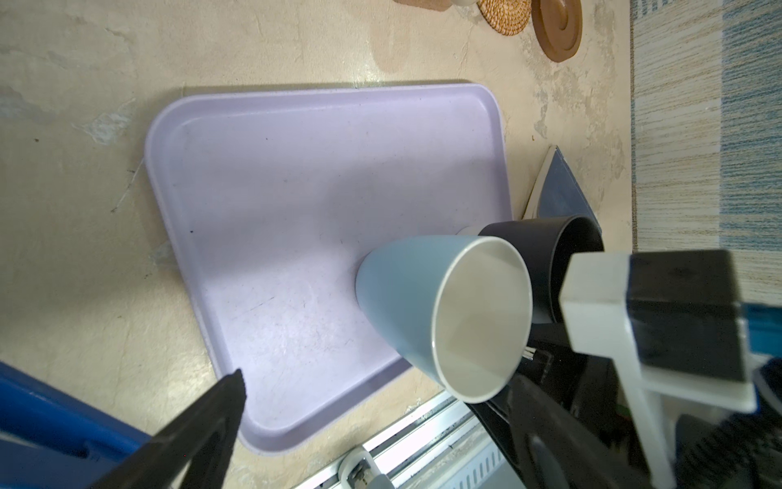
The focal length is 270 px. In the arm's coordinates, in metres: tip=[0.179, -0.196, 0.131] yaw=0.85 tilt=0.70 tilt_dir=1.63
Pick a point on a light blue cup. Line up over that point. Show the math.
Light blue cup: at (422, 298)
Where the gripper would land: (287, 313)
Offset right in the picture ≈ 0.048 m
Offset up in the picture ≈ 0.021 m
Picture right, in the arm's axes = (cos(yaw), sin(yaw)) = (cos(0.85), sin(0.85)) = (0.660, 0.751)
Picture up, in the arm's axes = (-sin(yaw), cos(yaw)) = (-0.751, 0.660)
Move = offset right × picture right + offset up × picture up = 0.048 × (0.660, 0.751) + 0.021 × (-0.751, 0.660) = (0.016, 0.050) m
Goal = tip + move = (0.179, -0.196) + (0.016, 0.050) = (0.195, -0.146) m
Distance to move = √(0.016² + 0.050²) = 0.052 m
Lined up before the move (within 0.02 m)? 0.052 ≥ 0.02, so no
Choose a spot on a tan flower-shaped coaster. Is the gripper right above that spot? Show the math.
Tan flower-shaped coaster: at (503, 16)
Where the gripper would land: (287, 313)
Offset right in the picture ≈ 0.231 m
Offset up in the picture ≈ 0.279 m
Picture right, in the arm's axes = (cos(yaw), sin(yaw)) = (cos(0.85), sin(0.85)) = (0.660, 0.751)
Picture up, in the arm's axes = (-sin(yaw), cos(yaw)) = (-0.751, 0.660)
Move = offset right × picture right + offset up × picture up = 0.231 × (0.660, 0.751) + 0.279 × (-0.751, 0.660) = (-0.057, 0.358) m
Goal = tip + move = (0.179, -0.196) + (-0.057, 0.358) = (0.122, 0.162) m
Distance to move = √((-0.057)² + 0.358²) = 0.363 m
Lined up (within 0.02 m)? 0.363 ≥ 0.02, so no
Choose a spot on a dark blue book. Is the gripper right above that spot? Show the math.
Dark blue book: at (558, 197)
Where the gripper would land: (287, 313)
Offset right in the picture ≈ 0.351 m
Offset up in the picture ≈ 0.099 m
Picture right, in the arm's axes = (cos(yaw), sin(yaw)) = (cos(0.85), sin(0.85)) = (0.660, 0.751)
Picture up, in the arm's axes = (-sin(yaw), cos(yaw)) = (-0.751, 0.660)
Move = offset right × picture right + offset up × picture up = 0.351 × (0.660, 0.751) + 0.099 × (-0.751, 0.660) = (0.157, 0.329) m
Goal = tip + move = (0.179, -0.196) + (0.157, 0.329) = (0.336, 0.133) m
Distance to move = √(0.157² + 0.329²) = 0.365 m
Lined up (within 0.02 m)? 0.365 ≥ 0.02, so no
